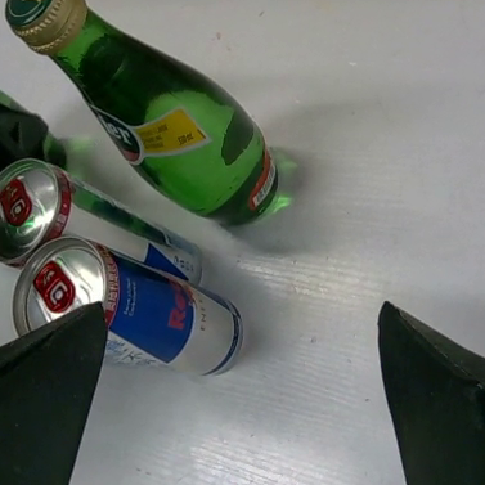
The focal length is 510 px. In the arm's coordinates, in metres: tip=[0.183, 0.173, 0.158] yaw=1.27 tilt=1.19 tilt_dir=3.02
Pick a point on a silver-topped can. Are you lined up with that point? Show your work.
Silver-topped can: pixel (165, 322)
Spot straight below the gripper: (364, 358)
Gap right in the picture ≈ -0.072 m
Gap up in the picture ≈ 0.012 m
Picture right, in the arm's axes = (cos(yaw), sin(yaw)) = (cos(1.27), sin(1.27)) = (0.296, 0.955)
Picture up, in the arm's axes = (-sin(yaw), cos(yaw)) = (-0.955, 0.296)
Move = gap right × picture right + gap up × picture up = -0.072 × (0.296, 0.955) + 0.012 × (-0.955, 0.296) = (-0.033, -0.065) m
New position = tip + move = (0.183, 0.173) + (-0.033, -0.065) = (0.150, 0.108) m
Length of the move = √((-0.033)² + (-0.065)²) = 0.073 m
Lined up (within 0.02 m)? 0.073 ≥ 0.02, so no
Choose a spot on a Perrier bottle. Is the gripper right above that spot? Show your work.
Perrier bottle: pixel (176, 126)
Spot straight below the gripper: (364, 358)
Gap right in the picture ≈ -0.056 m
Gap up in the picture ≈ 0.100 m
Picture right, in the arm's axes = (cos(yaw), sin(yaw)) = (cos(1.27), sin(1.27)) = (0.296, 0.955)
Picture up, in the arm's axes = (-sin(yaw), cos(yaw)) = (-0.955, 0.296)
Move = gap right × picture right + gap up × picture up = -0.056 × (0.296, 0.955) + 0.100 × (-0.955, 0.296) = (-0.112, -0.024) m
New position = tip + move = (0.183, 0.173) + (-0.112, -0.024) = (0.071, 0.149) m
Length of the move = √((-0.112)² + (-0.024)²) = 0.115 m
Lined up (within 0.02 m)? 0.115 ≥ 0.02, so no
